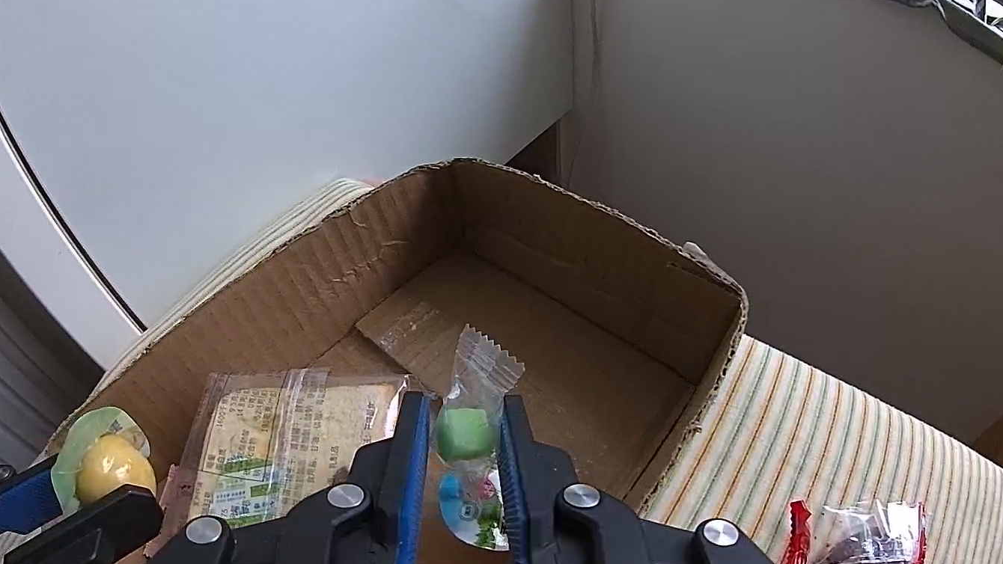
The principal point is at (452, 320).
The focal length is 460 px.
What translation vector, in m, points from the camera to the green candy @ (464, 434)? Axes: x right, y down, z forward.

0.002, 0.034, 0.105

